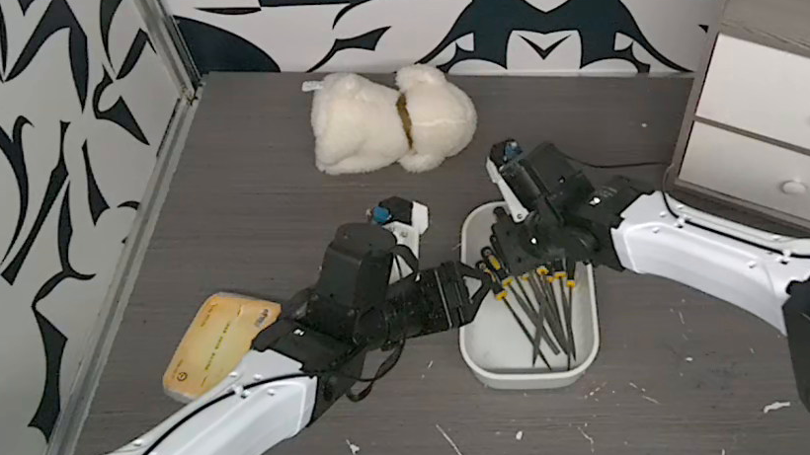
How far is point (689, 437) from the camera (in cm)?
86.1
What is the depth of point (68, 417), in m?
0.925
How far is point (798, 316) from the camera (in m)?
0.510
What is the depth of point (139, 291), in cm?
98.3
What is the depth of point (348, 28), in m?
1.185
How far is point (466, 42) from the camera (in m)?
1.220
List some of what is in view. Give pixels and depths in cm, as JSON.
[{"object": "white plush toy animal", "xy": [360, 124], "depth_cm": 101.0}]
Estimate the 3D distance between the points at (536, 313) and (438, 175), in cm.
25.5
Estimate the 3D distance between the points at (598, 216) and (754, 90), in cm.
27.7
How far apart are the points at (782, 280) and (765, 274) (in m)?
0.015
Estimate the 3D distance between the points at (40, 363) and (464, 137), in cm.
59.5
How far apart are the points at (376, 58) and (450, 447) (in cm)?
64.0
